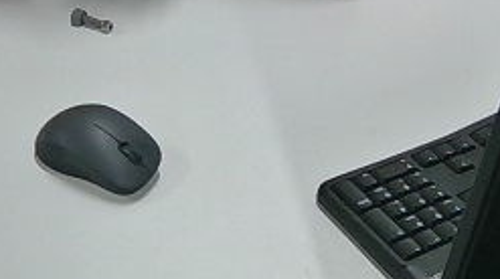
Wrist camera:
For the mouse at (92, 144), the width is 6.3 centimeters.
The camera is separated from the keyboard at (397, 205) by 71.0 centimeters.
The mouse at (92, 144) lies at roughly 73.2 centimeters from the camera.
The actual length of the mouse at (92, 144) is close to 10.0 centimeters.
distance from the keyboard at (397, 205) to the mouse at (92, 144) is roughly 24.1 centimeters
